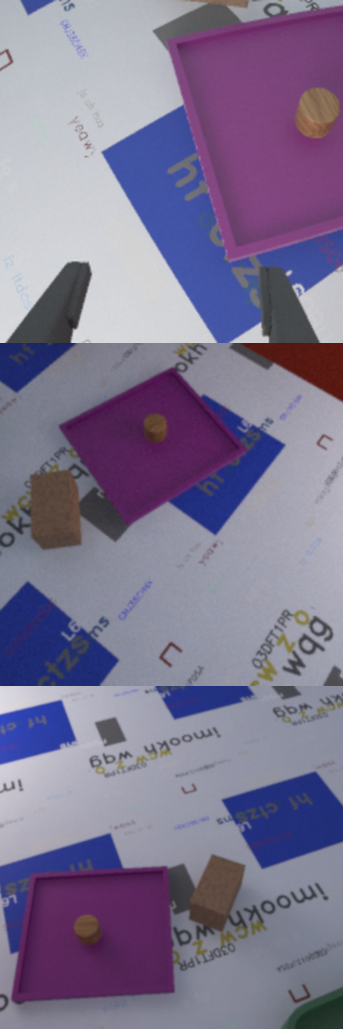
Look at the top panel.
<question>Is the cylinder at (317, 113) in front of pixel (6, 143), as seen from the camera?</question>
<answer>yes</answer>
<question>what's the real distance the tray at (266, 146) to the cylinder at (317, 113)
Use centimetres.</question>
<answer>4.6 centimetres</answer>
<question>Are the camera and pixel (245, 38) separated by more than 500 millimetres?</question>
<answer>no</answer>
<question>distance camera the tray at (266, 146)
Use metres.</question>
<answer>0.318 metres</answer>
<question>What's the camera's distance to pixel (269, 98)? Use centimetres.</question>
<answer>33.3 centimetres</answer>
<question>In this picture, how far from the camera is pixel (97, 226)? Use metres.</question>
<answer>0.312 metres</answer>
